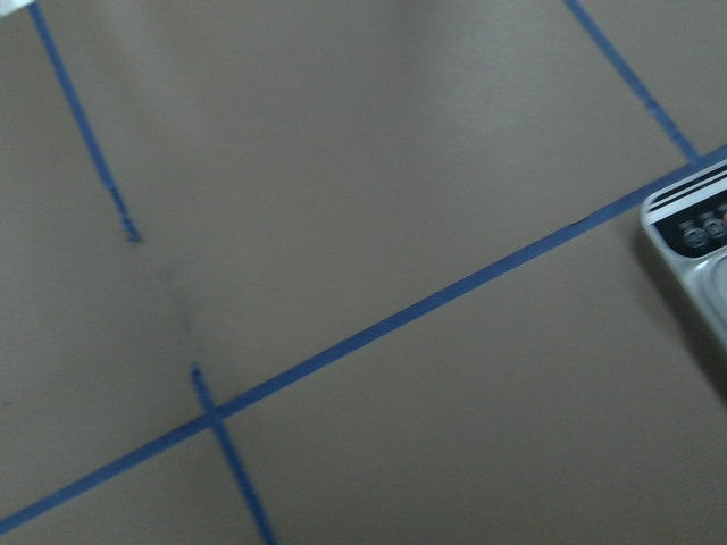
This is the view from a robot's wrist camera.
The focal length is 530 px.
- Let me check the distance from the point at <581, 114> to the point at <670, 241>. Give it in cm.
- My estimate is 11.6 centimetres.
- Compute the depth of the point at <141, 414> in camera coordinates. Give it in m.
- Depth: 0.388 metres.
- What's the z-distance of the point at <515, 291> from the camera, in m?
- It's about 0.374 metres away.
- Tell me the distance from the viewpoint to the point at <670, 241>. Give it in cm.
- Roughly 34.7 centimetres.
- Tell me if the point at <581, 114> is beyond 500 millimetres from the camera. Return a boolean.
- false
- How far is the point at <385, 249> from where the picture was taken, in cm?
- I'd estimate 39.2 centimetres.
